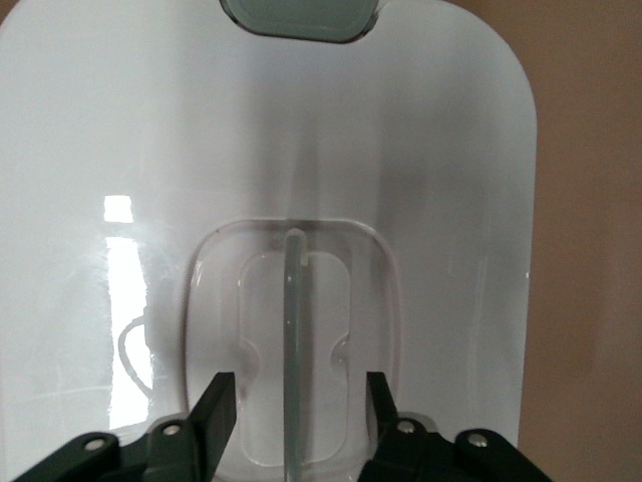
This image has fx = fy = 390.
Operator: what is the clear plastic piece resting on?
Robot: a shiny white surface
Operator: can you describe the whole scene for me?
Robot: a glossy white surface with rounded corners fills most of the view, with a brown area to its right and a grey-green piece at the top edge. a clear plastic piece with rounded corners lies on the white surface, and a bright reflection shows on the left. two black gripper fingers with screws reach in from the bottom.
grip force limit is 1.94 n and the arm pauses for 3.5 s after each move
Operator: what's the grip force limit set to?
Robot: the grip force limit is 1.94 n.
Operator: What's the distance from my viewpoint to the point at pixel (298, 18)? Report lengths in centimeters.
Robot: 18 cm.
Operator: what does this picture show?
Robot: a clear plastic piece with a raised bar down its middle sits on a shiny white surface, with two black gripper fingers at the bottom edge.
